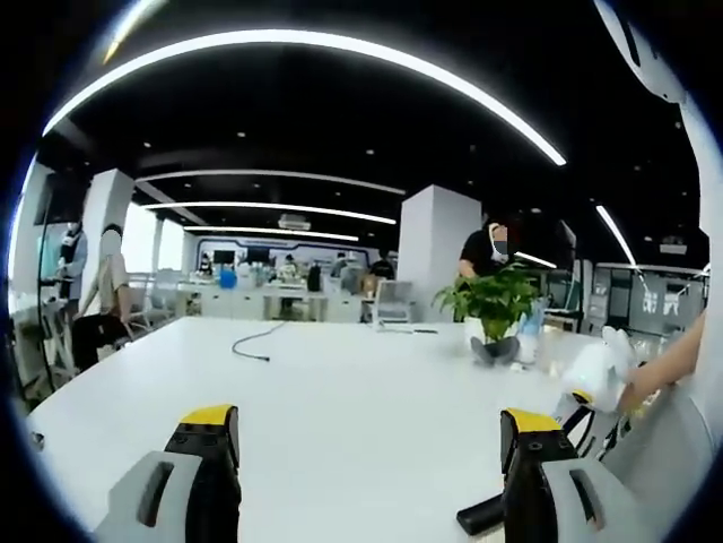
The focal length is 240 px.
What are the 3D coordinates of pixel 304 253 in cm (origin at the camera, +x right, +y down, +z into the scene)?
(-153.0, -84.4, 500.5)

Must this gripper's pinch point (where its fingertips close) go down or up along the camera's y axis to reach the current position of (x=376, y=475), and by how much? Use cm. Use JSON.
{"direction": "down", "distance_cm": 17.3}

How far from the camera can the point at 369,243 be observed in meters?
5.234

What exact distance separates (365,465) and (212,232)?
603.1 cm

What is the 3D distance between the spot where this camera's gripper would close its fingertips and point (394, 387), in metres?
0.411

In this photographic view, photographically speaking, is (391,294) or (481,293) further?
(391,294)

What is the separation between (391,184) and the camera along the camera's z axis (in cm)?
353.7

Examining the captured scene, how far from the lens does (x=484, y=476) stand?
0.214 metres

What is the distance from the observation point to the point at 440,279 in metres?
3.318

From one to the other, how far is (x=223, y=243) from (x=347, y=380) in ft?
18.227

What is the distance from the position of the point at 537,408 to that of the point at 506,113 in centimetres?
192.5

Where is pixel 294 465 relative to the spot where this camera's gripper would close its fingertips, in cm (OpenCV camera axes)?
(-9.8, 16.5, 10.5)

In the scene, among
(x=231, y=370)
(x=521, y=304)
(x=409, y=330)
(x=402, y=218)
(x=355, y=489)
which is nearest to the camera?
(x=355, y=489)

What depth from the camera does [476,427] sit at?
0.336 m

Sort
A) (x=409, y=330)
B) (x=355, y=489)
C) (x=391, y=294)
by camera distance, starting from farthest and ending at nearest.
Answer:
(x=391, y=294)
(x=409, y=330)
(x=355, y=489)

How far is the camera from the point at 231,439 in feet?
0.238

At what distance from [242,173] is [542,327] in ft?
13.583

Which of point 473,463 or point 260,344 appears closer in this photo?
point 473,463

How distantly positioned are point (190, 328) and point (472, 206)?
12.528 feet

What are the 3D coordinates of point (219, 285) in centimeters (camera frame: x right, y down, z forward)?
(-216.9, -10.0, 284.0)

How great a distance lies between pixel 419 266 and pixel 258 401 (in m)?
3.302

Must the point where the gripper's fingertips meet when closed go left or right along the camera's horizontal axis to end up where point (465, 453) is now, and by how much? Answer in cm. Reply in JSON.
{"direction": "right", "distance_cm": 13.4}

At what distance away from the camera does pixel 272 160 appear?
2.774 metres

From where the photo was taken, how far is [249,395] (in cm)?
38.2

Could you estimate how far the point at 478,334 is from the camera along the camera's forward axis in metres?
0.767

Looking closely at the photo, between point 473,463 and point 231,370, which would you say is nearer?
point 473,463

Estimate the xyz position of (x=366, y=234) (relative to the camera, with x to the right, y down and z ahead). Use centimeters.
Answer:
(-18.2, -129.3, 522.8)
